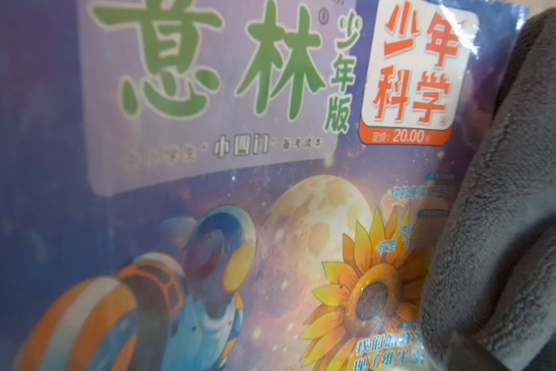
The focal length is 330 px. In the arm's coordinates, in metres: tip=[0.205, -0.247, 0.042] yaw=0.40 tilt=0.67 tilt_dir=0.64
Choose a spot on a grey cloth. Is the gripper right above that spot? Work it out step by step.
Grey cloth: at (535, 203)
Going straight down, the gripper lands at: (261, 311)
Offset right in the image ≈ 0.092 m
Offset up in the image ≈ 0.026 m
Image right, in the arm's axes = (cos(yaw), sin(yaw)) = (cos(0.40), sin(0.40)) = (0.921, 0.389)
Image up, in the arm's axes = (-sin(yaw), cos(yaw)) = (-0.389, 0.921)
Move = offset right × image right + offset up × image up = 0.092 × (0.921, 0.389) + 0.026 × (-0.389, 0.921) = (0.075, 0.060) m
Goal = tip + move = (0.205, -0.247) + (0.075, 0.060) = (0.280, -0.187) m
Distance to move = √(0.075² + 0.060²) = 0.096 m
Lined up (within 0.02 m)? 0.096 ≥ 0.02, so no
